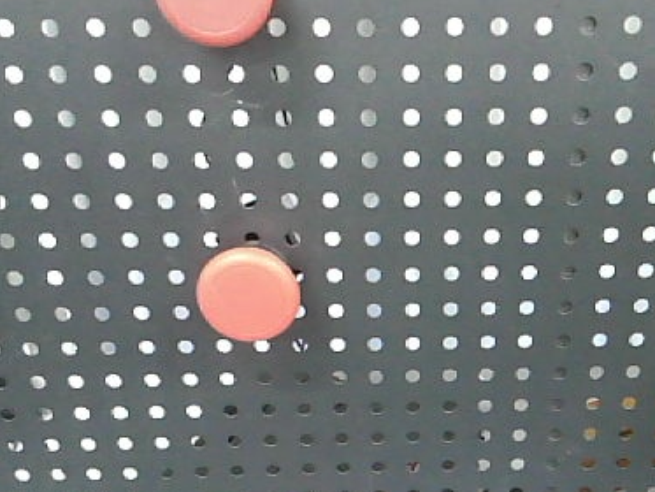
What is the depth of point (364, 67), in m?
0.314
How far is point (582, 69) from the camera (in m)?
0.317
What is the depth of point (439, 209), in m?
0.338
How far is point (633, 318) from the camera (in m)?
0.361
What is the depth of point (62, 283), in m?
0.349
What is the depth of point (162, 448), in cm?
38.3
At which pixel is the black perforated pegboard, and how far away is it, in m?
(501, 348), 0.366 m
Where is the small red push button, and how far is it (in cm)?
(246, 294), 32.6 cm
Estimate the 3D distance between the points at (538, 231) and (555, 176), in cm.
2.2
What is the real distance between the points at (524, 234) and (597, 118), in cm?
5.2
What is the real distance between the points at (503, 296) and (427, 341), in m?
0.037
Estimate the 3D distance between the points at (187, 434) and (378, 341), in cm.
9.6
